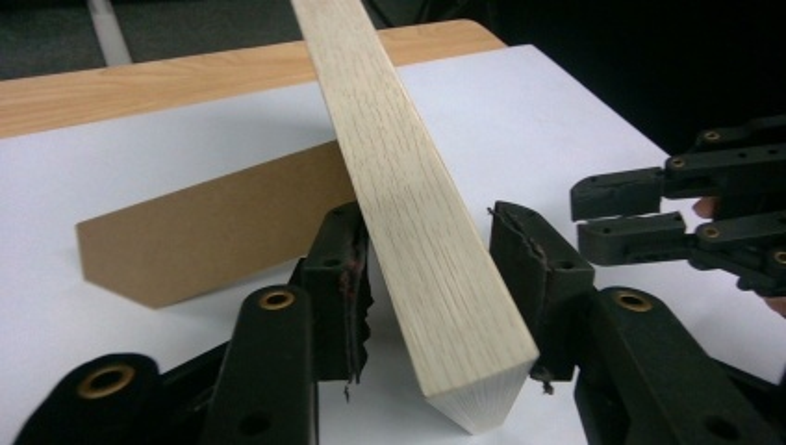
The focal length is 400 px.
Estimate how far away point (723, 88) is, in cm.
88.7
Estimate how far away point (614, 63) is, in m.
1.098
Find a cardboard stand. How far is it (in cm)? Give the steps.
Location: (202, 230)
Opposite edges: (203, 184), (235, 283)
Size in pixels = sqrt((235 - 203)^2 + (283 - 184)^2) = 104 px
Actual size: about 6.0 cm
Depth = focal length * actual size / size in pixels = 400 * 6.0 / 104 = 23.1 cm
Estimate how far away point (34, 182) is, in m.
0.269
